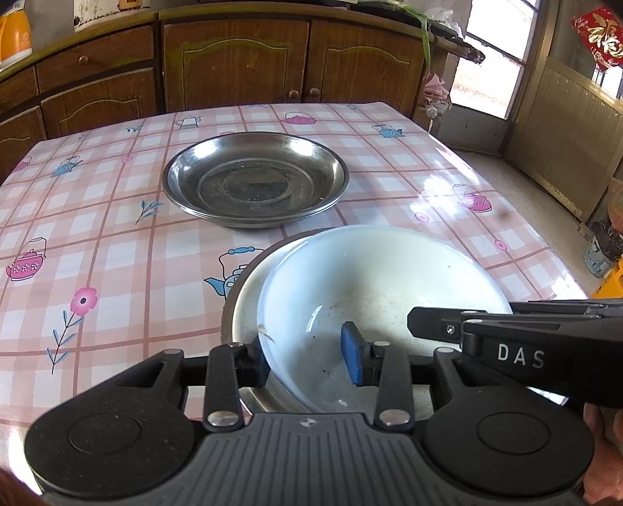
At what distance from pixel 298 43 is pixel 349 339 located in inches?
29.72

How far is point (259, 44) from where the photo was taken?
56.0 cm

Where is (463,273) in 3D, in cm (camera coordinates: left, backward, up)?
(-8.8, -15.1, -0.4)

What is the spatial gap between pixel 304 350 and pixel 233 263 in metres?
0.128

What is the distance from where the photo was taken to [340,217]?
1.013 feet

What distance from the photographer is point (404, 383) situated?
0.073 m

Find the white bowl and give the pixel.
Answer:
(382, 295)

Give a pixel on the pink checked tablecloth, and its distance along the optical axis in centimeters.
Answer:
[97, 241], 24.8 centimeters

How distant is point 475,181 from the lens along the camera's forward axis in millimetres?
418

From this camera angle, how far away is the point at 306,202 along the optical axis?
1.036ft

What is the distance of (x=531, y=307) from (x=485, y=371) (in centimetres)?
8.7

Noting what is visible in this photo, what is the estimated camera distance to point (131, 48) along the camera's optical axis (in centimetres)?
45.8

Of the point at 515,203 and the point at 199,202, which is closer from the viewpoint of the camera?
the point at 199,202

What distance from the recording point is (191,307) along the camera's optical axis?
216 mm

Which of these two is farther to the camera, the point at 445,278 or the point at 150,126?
the point at 150,126

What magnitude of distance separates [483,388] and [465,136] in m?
2.154

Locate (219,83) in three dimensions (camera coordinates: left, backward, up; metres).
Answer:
(0.232, -0.611, 0.464)

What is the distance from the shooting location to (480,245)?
0.310 m

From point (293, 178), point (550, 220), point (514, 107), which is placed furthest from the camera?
point (514, 107)
